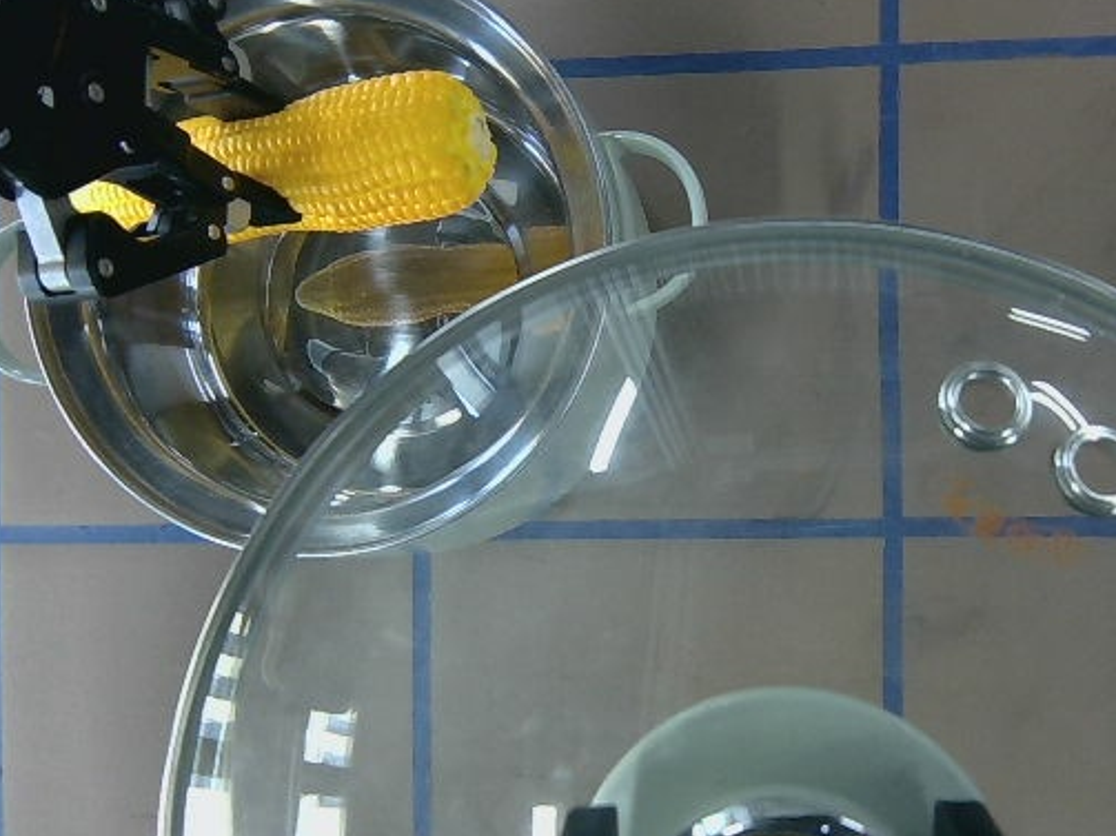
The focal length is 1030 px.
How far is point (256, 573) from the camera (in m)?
0.20
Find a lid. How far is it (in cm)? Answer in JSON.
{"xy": [910, 471], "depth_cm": 50.5}
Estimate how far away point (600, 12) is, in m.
0.52
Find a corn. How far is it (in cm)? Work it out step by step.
Location: (389, 149)
Endpoints: (326, 88), (358, 229)
Size in pixels = √((358 - 326)² + (229 - 88)²) = 145 px
True size ≈ 4.9 cm
Distance from the camera = focal length · true size / size in pixels = 1030 · 4.9 / 145 = 34.8 cm
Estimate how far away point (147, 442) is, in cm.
41.5
